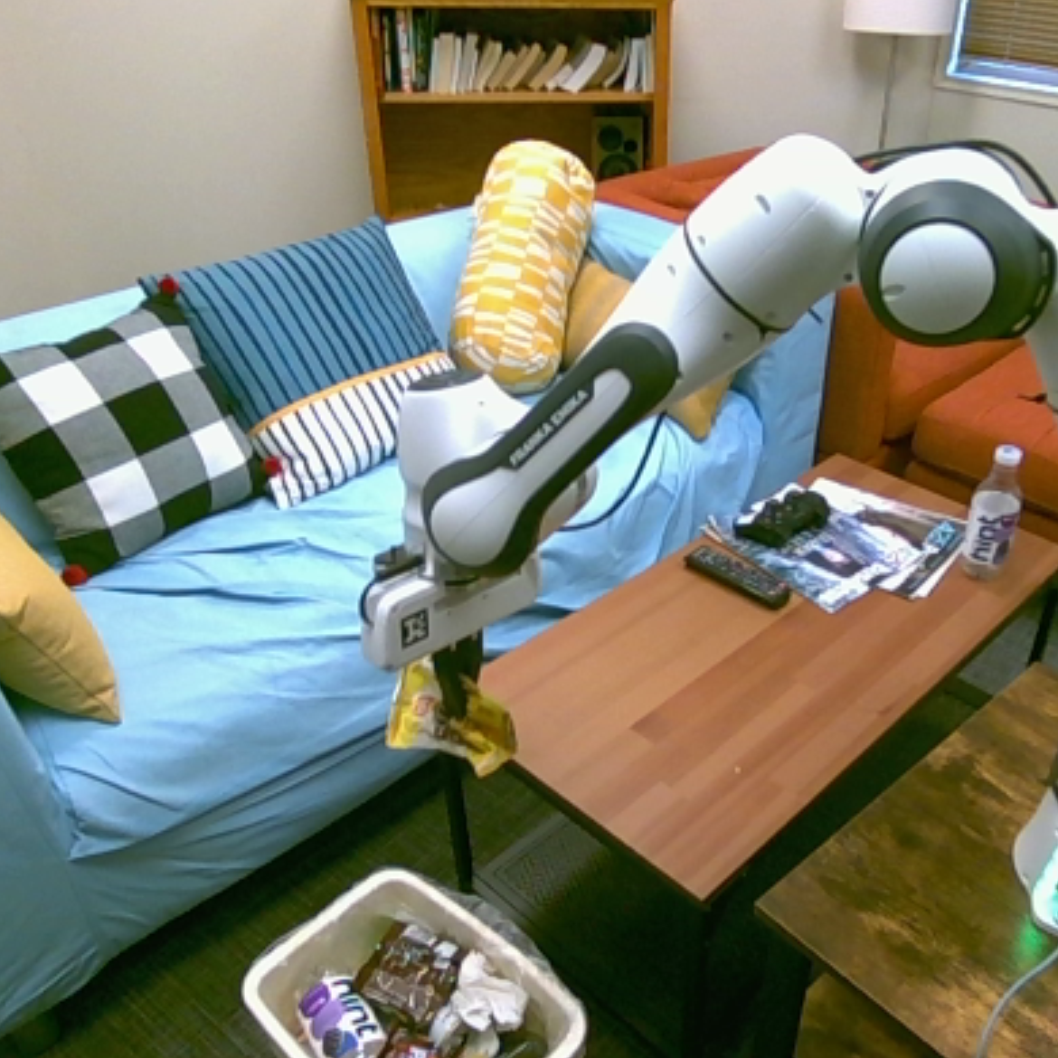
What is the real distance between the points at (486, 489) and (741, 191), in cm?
28.5
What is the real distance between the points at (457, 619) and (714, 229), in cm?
44.8
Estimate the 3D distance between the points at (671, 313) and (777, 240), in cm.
9.1
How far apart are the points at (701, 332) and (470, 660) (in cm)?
43.8
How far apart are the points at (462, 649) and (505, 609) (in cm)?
5.9
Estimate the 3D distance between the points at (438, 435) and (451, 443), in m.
0.013
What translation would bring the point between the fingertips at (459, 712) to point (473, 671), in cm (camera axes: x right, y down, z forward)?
1.7, -4.3, -2.2
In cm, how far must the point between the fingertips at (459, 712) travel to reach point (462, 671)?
5.7
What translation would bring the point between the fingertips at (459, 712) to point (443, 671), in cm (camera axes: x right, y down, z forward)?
-1.0, -4.4, -3.6
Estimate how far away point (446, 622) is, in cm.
100.9
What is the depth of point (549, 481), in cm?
81.7
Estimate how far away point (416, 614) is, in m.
0.980
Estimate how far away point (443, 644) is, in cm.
101.7
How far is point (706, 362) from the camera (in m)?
0.791
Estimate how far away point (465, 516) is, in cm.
83.4
